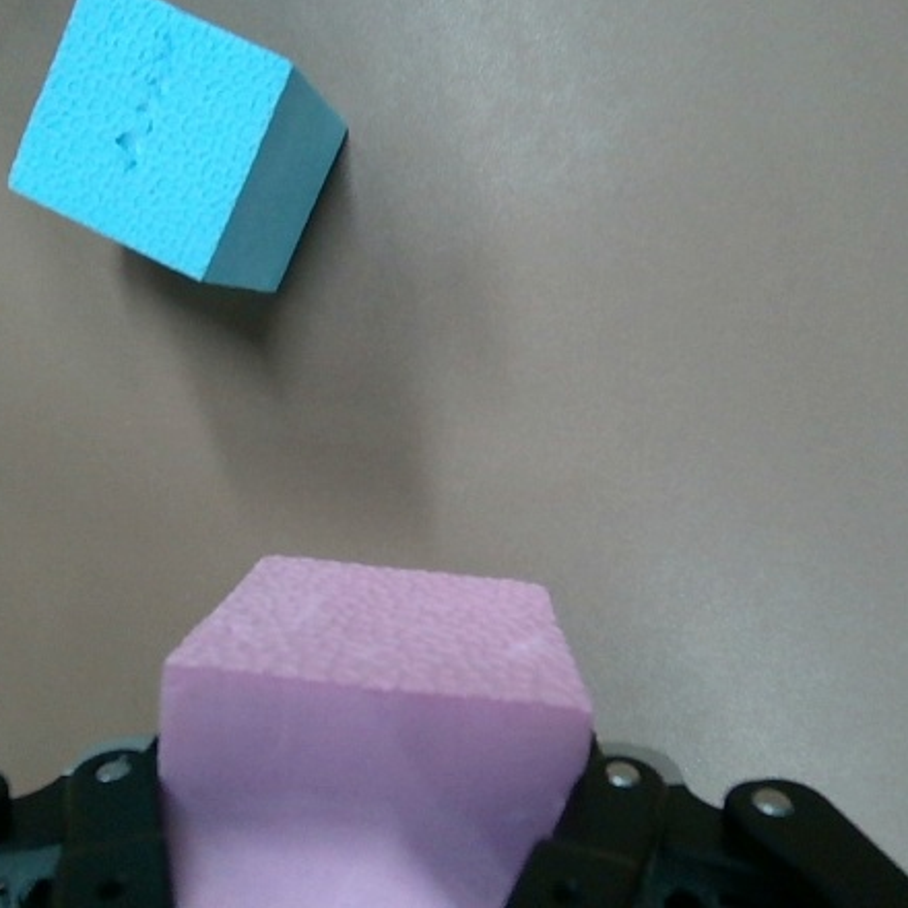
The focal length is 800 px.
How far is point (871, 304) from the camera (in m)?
0.25
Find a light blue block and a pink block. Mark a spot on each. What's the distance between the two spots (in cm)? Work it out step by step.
Light blue block: at (176, 126), depth ≈ 20.1 cm
Pink block: at (368, 746), depth ≈ 10.7 cm
Gap in the image plane ≈ 13.1 cm
Depth gap = 20.1 - 10.7 = 9.4 cm
Straight-line distance = √(gap in the image plane² + depth gap²) = √(13.1² + 9.4²) = 16.1 cm
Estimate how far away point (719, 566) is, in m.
0.26
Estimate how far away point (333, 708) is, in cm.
10.6
